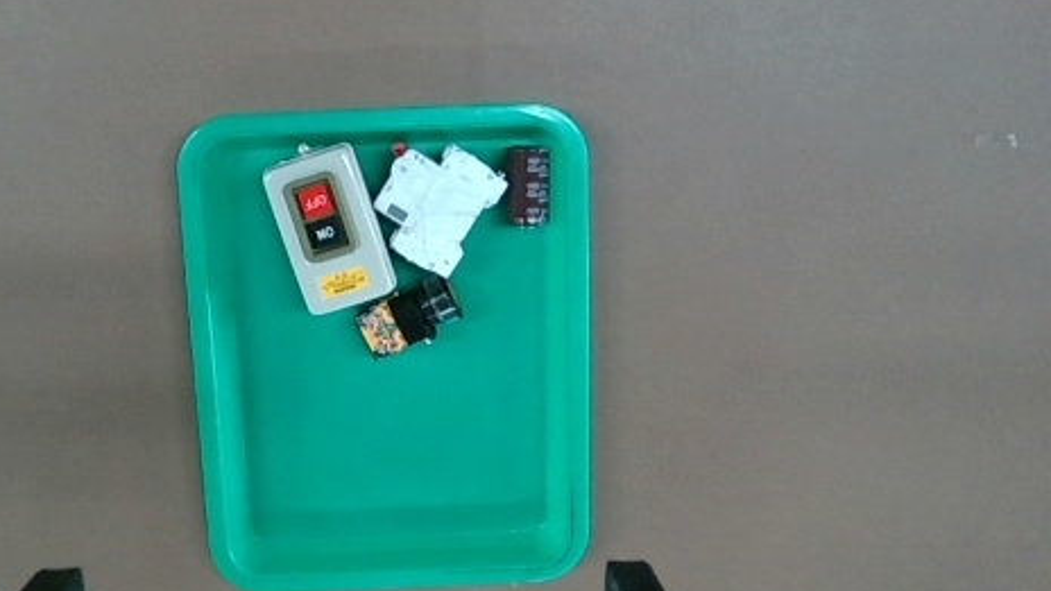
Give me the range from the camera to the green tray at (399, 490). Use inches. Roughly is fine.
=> 25 in
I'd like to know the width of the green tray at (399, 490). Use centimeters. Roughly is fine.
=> 27 cm
